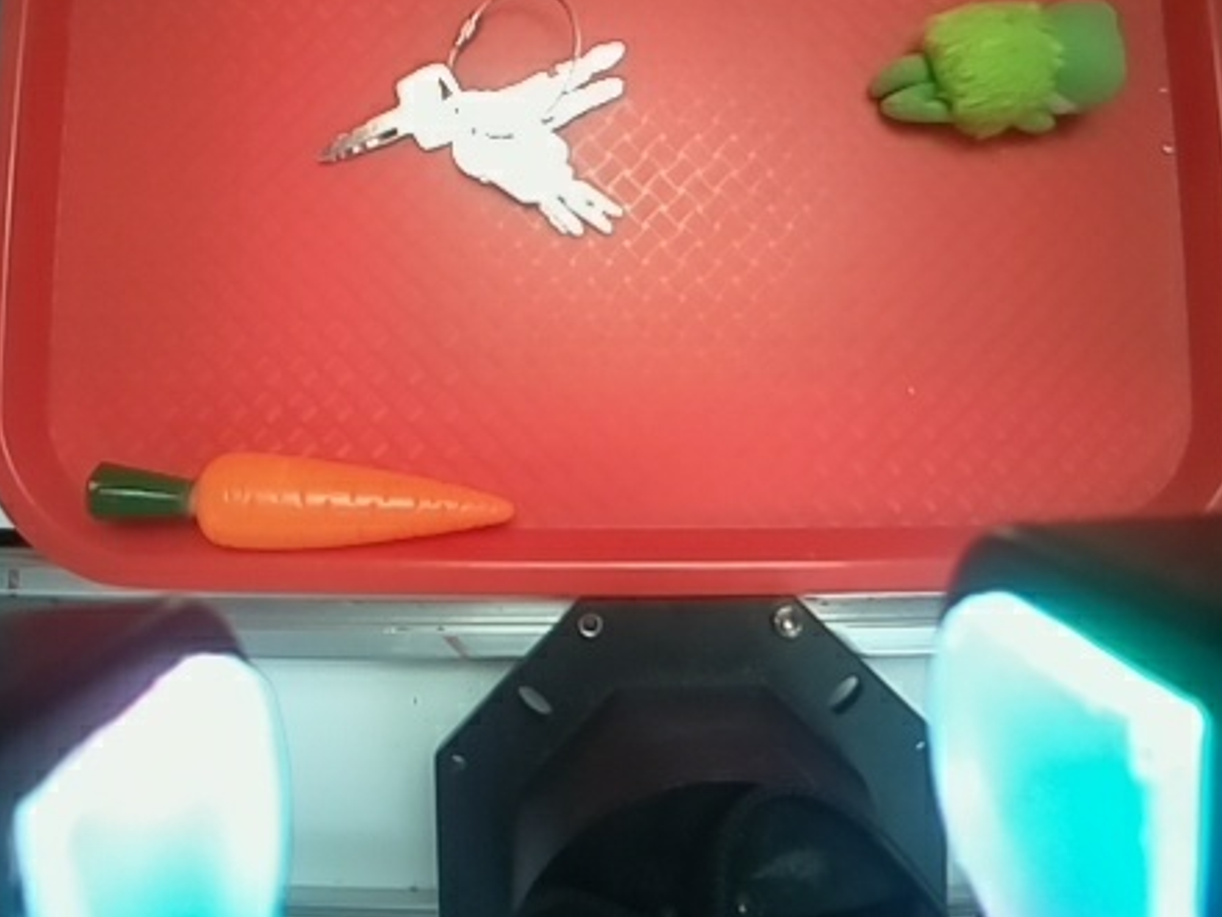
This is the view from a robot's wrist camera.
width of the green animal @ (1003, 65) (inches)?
1.6in
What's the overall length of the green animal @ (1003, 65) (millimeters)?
75mm
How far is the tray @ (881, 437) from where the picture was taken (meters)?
0.297m
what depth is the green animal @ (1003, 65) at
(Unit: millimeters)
276mm
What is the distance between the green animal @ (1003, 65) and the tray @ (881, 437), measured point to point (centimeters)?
12.2cm
